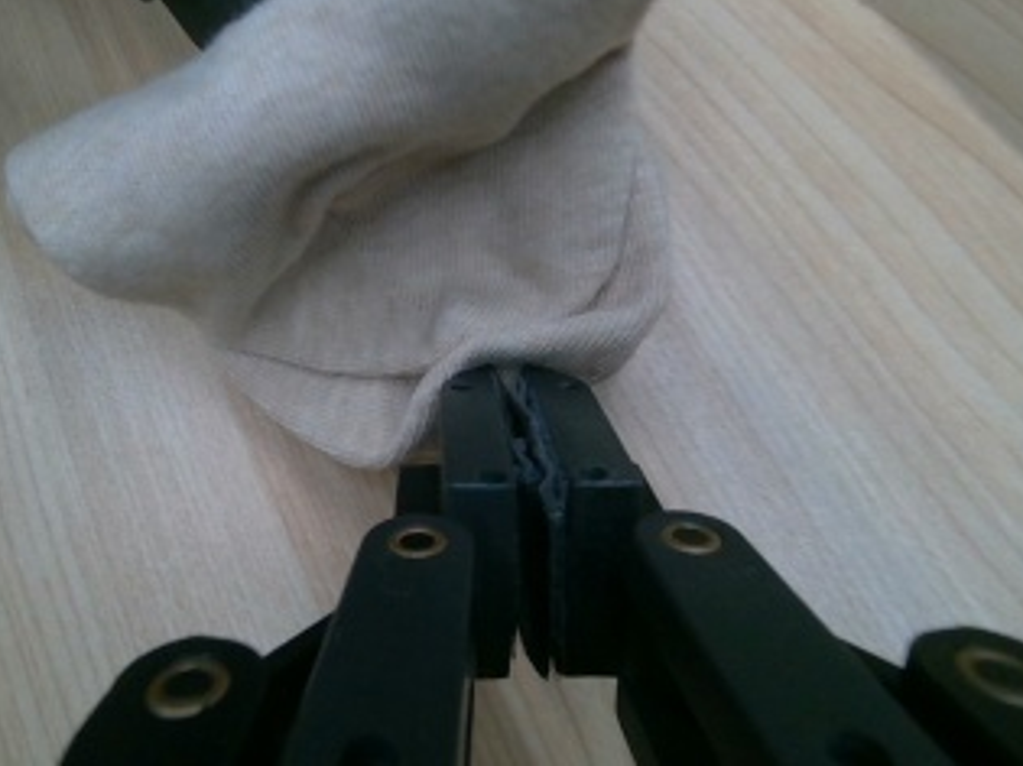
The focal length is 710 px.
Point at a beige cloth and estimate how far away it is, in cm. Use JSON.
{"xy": [394, 108], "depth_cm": 8.3}
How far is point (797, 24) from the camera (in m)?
0.146
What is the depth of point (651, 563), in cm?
6.2
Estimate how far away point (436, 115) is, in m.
0.076
